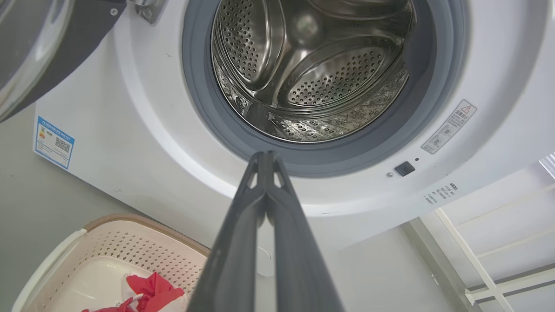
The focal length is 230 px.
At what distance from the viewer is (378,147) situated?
345mm

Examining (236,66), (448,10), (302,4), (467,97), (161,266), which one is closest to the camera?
(448,10)

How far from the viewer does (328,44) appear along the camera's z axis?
0.619 meters

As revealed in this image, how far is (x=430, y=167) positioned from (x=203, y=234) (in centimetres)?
46.3

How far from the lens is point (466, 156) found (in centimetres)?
31.9

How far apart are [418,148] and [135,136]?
435 millimetres

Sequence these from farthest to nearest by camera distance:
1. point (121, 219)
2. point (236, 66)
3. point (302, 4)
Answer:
point (236, 66), point (302, 4), point (121, 219)

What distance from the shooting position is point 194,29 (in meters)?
0.266

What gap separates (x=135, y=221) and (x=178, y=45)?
0.289m

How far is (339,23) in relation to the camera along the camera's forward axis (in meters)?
0.578

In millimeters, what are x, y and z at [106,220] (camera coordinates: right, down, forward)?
(-261, 99, 339)

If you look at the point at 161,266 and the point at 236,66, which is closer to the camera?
the point at 161,266

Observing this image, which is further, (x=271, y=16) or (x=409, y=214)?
(x=271, y=16)

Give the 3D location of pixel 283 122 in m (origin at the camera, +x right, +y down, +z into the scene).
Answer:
(0.017, -0.107, 0.726)

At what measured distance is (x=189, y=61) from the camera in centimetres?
29.1

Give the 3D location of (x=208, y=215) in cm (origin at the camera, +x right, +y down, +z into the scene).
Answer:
(-14.1, 12.3, 47.0)

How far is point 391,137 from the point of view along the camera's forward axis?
1.087 ft

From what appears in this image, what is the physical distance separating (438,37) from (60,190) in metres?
0.678

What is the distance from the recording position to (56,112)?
1.138 ft

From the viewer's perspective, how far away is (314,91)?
2.328ft

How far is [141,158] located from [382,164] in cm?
40.1

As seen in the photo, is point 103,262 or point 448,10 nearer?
point 448,10

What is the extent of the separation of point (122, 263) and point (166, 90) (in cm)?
35.7
